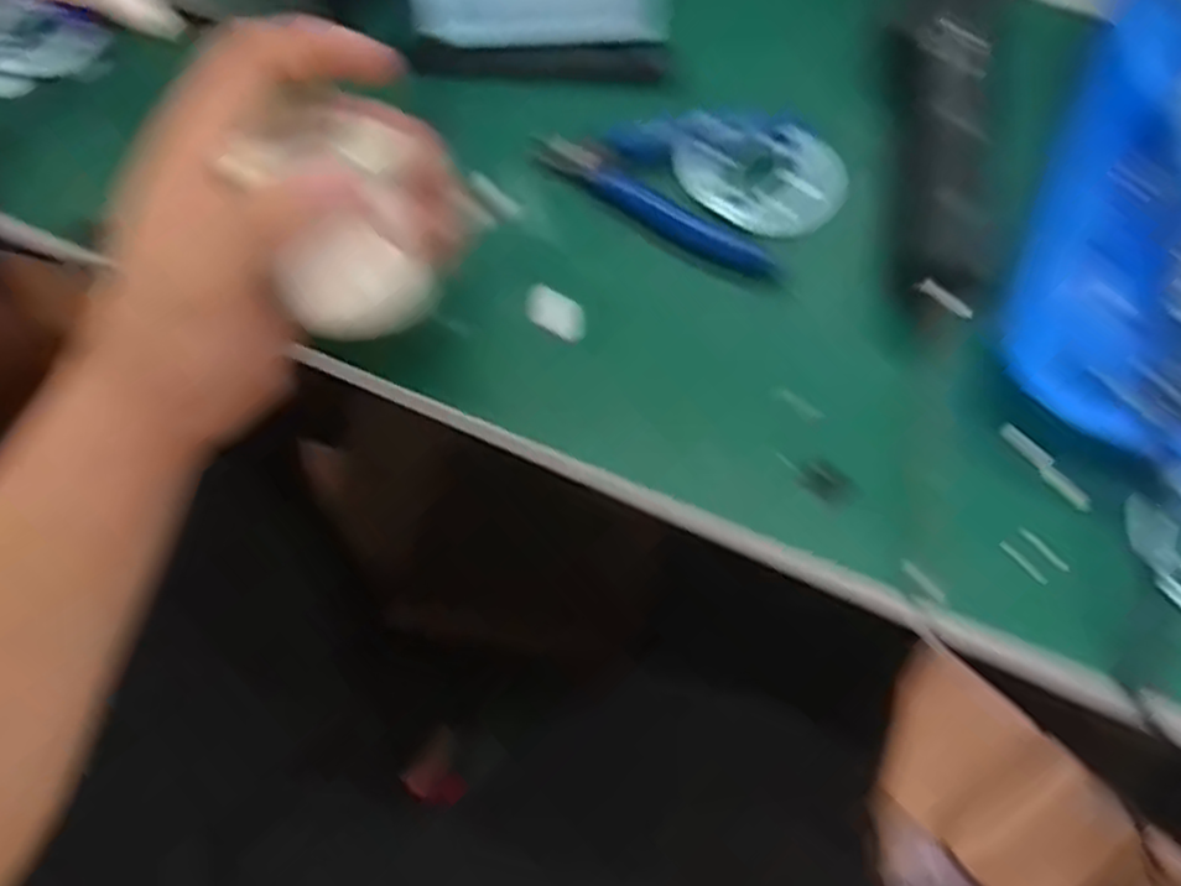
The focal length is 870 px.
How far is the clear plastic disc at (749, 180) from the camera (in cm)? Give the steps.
Edge pixels: (674, 176), (848, 176)
Actual size parallel to the image plane ≈ 7.6 cm
Apparent size = 848 − 674 = 174 px
Depth = focal length × actual size / apparent size = 870 × 7.6 / 174 = 38.0 cm
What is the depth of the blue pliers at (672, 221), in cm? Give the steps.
Edge pixels: (538, 140), (778, 274)
Actual size parallel to the image plane ≈ 11.9 cm
Apparent size = √((778 − 538)² + (274 − 140)²) = 275 px
Depth = focal length × actual size / apparent size = 870 × 11.9 / 275 = 37.6 cm
